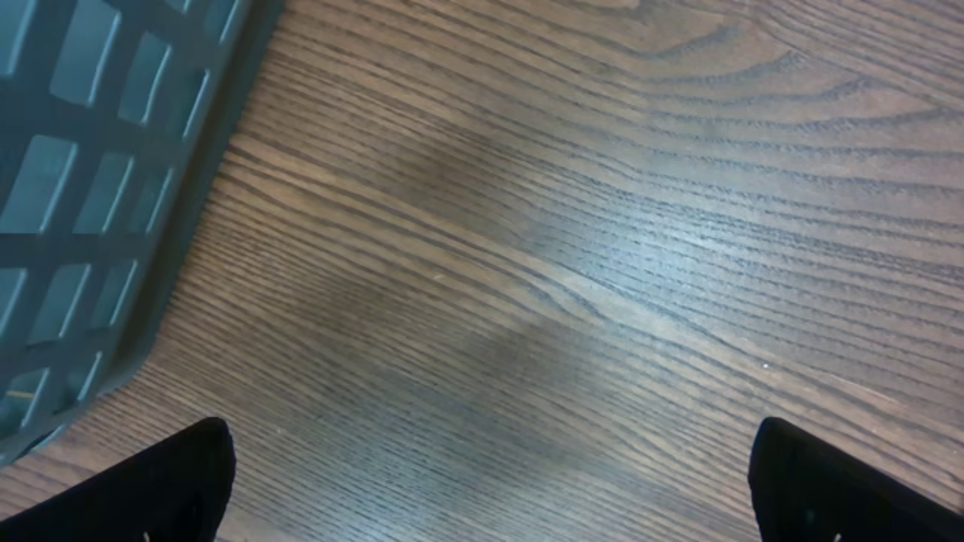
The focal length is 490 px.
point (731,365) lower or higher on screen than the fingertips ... Higher.
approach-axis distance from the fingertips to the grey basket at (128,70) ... 3.0 inches.
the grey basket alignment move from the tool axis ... Left by 4.0 inches and up by 2.5 inches.
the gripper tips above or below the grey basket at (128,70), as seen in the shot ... Below.
